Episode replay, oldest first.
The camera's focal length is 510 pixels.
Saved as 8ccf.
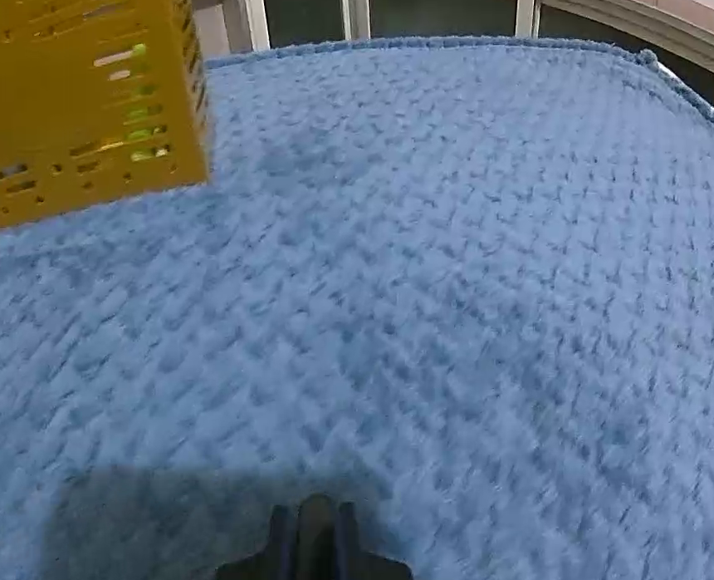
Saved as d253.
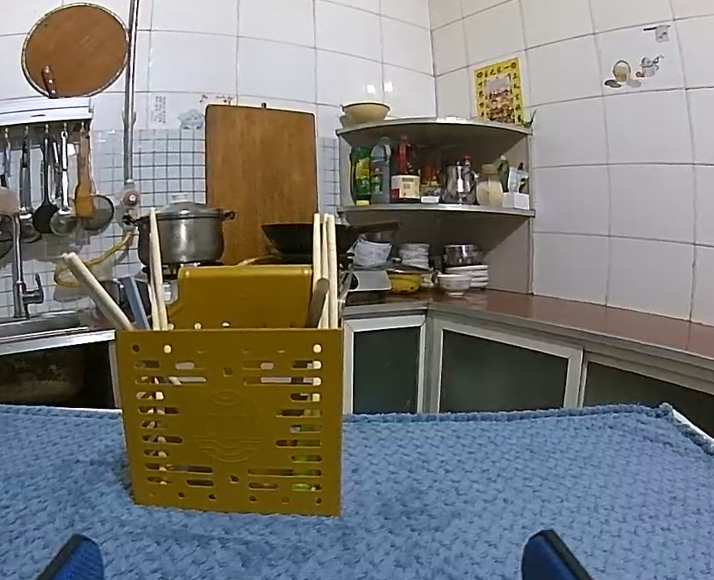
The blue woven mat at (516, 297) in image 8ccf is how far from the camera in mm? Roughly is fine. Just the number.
180
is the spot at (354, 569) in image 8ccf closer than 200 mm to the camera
yep
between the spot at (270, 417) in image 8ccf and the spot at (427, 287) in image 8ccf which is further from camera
spot at (427, 287) in image 8ccf
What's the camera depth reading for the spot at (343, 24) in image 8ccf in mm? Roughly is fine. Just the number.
1281
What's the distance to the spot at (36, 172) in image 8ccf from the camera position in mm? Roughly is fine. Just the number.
214
